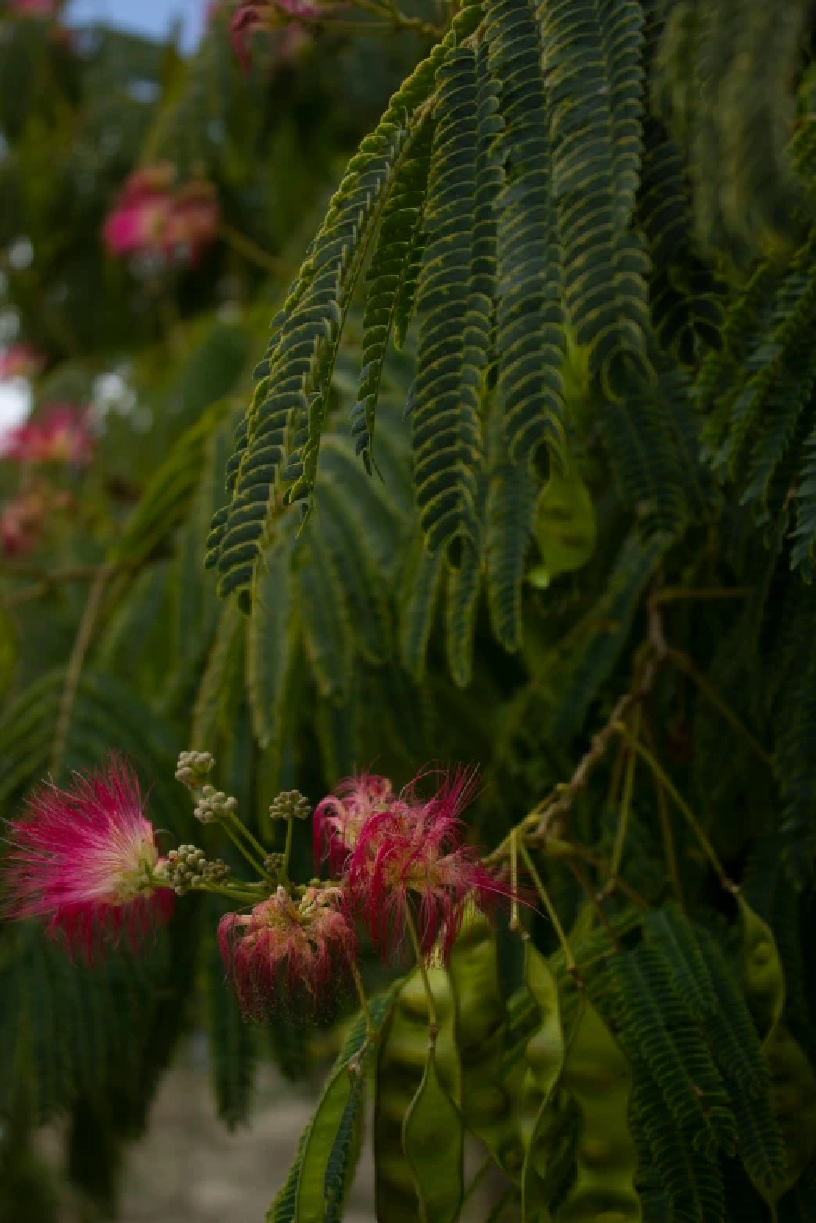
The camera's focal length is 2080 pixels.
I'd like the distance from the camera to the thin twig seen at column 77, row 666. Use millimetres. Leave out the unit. 742
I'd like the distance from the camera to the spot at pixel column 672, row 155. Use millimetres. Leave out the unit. 513
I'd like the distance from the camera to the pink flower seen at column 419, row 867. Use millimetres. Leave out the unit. 463
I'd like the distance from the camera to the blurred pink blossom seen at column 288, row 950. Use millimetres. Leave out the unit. 448
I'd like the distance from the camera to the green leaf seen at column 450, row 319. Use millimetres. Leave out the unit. 471
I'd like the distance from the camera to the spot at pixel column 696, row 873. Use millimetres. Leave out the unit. 617
